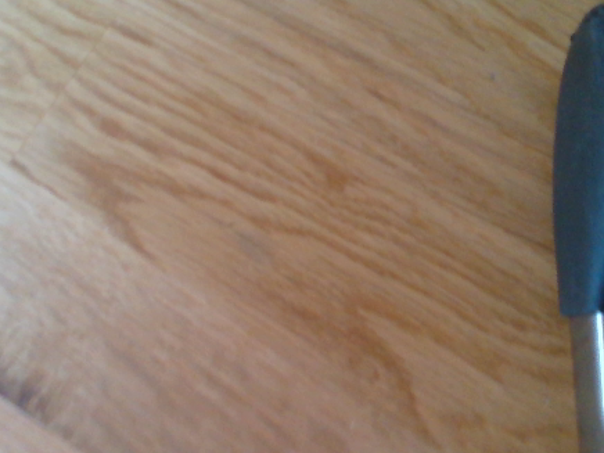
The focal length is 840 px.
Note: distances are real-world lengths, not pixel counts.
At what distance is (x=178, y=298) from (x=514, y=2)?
0.423 feet

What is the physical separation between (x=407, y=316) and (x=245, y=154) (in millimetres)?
63

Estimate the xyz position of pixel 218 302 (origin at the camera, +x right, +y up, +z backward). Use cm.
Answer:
(-2.3, -2.1, -22.6)

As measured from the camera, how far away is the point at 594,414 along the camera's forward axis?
20.3cm

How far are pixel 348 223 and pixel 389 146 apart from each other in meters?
0.03

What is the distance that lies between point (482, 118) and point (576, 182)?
40 millimetres

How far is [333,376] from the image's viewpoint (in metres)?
0.22

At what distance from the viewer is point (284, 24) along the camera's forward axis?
243 millimetres

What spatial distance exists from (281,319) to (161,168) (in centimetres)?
5.4

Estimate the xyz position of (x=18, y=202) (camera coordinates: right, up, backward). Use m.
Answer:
(-0.078, 0.006, -0.230)

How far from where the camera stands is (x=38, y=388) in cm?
22.0

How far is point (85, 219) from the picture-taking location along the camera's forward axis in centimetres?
23.0

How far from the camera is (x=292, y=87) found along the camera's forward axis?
23.9 cm

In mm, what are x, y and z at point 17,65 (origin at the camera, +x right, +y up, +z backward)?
(-81, 46, -237)

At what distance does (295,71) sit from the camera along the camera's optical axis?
0.24m

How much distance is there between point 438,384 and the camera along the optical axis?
22.4cm

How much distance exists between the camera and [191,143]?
0.23 m
